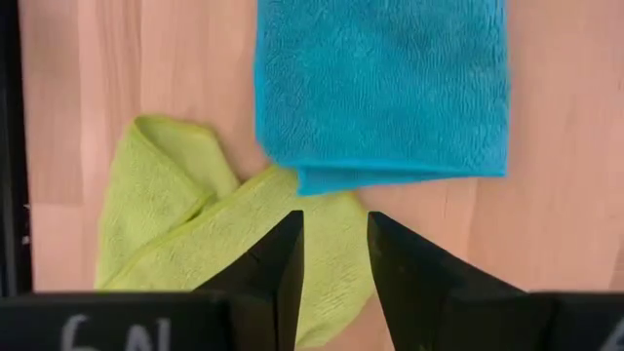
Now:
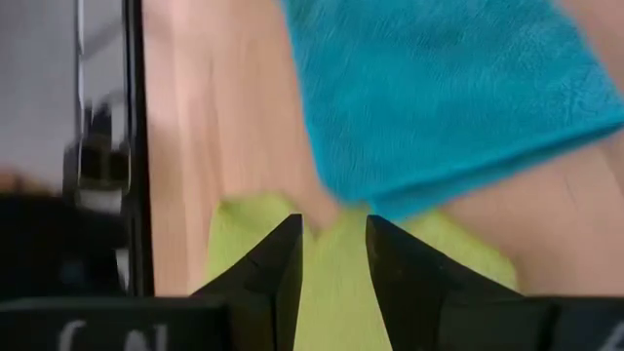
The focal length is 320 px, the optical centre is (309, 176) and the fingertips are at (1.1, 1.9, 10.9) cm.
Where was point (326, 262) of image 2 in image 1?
[243, 210]
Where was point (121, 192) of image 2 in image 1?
out of view
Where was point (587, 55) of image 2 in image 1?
[505, 118]
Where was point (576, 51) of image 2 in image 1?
[500, 111]
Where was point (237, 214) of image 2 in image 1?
[154, 136]
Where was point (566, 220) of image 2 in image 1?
[435, 224]
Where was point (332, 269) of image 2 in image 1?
[248, 218]
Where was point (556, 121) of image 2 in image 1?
[463, 161]
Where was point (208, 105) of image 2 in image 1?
out of view
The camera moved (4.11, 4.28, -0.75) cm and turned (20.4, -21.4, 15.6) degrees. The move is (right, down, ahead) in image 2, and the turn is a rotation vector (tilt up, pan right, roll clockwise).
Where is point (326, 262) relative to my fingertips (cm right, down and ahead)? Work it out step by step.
Same point in image 1: (243, 210)
Lens distortion: small
Corrected for the turn = (243, 210) rotated by (-20.4, 21.4, -15.6) degrees = (393, 337)
Disparity in y = 337 - 262 = 75 px
Pixels from centre = 337 - 176 = 161 px
Depth = (focal length × move down - pixels from centre × move ahead) / disparity = (320 × 4.28 - 161 × (-0.75)) / 75 = (1369.6 - (-120.75)) / 75 = 1490.35 / 75 = 19.9 cm
Right of the camera = (x - centre x) × depth / focal length = (326 - 309) × 19.9 / 320 = 1.1 cm
Down from the camera = (y - centre y) × depth / focal length = (262 - 176) × 19.9 / 320 = 5.3 cm
Offset = (right, down, depth) - fingertips = (1.1, 5.3, 19.9) - (1.1, 1.9, 10.9) = (0.0, 3.4, 9.0) cm
If I closed now, would that point be between the fingertips? no
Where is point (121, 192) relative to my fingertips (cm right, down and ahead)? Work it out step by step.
Same point in image 1: out of view, so can't triangulate
Depth by eye ≈ 28.3 cm
Right of the camera ≈ -16.9 cm
Down from the camera ≈ 1.4 cm
Offset = (right, down, depth) - fingertips = (-16.9, 1.4, 28.3) - (1.1, 1.9, 10.9) = (-18.0, -0.5, 17.4) cm
If I closed now, would that point be between the fingertips? no
